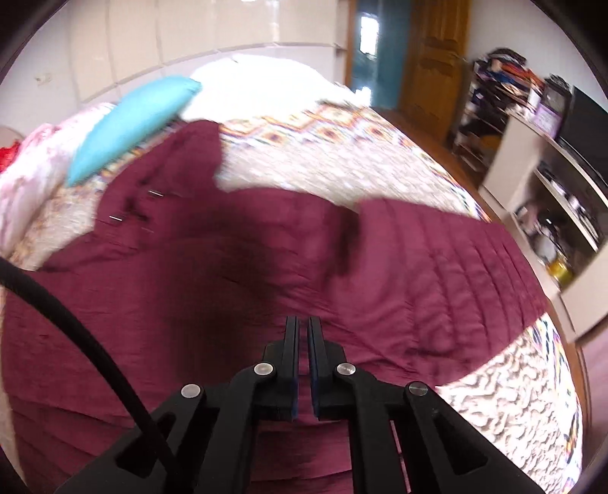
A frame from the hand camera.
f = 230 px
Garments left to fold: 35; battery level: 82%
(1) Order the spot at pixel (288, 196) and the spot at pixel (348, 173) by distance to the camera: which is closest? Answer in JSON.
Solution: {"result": "spot at pixel (288, 196)"}
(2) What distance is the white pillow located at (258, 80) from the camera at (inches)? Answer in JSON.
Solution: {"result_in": 18.0}
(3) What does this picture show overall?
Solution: A black gripper is held over a bed with a maroon padded jacket spread across it, with pillows, a cluttered shelf and a wooden door in the background.
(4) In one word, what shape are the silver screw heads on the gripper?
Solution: Round
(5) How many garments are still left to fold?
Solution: There are 35 garments left to fold.
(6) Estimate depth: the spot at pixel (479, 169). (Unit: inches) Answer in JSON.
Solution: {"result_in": 55.0}
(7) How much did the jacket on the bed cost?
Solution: The photo can't tell us what it cost.
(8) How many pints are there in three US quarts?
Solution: Six pints
